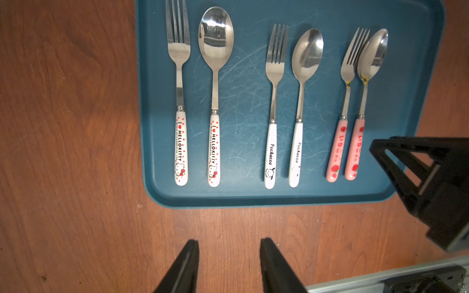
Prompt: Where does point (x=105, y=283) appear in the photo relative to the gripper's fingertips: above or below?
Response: Below.

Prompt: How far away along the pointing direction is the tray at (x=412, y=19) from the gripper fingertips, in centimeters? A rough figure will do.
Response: Around 20 centimeters.

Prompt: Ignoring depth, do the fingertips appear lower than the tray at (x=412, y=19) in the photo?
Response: Yes.

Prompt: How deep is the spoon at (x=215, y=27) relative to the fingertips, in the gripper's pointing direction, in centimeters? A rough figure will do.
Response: Around 13 centimeters.

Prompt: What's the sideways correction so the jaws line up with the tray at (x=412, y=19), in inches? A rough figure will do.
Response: Right 9 inches.

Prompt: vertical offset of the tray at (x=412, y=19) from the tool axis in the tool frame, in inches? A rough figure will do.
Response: Up 5 inches.

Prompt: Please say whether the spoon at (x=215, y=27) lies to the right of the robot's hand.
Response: No.

